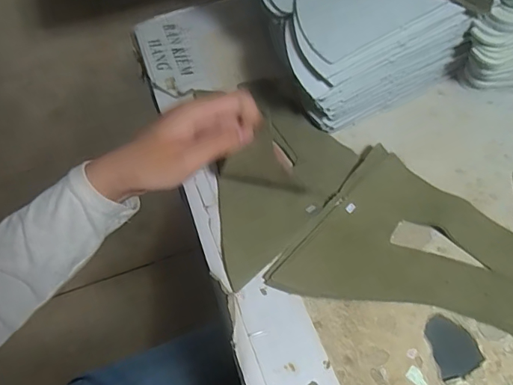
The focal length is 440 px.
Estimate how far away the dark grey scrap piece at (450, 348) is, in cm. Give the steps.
Edge pixels: (439, 314), (464, 378)
True size ≈ 4.9 cm
Size in the image = √((464 − 439)² + (378 − 314)²) = 69 px
Distance = focal length × true size ÷ size in the image = 440 × 4.9 ÷ 69 = 31.2 cm
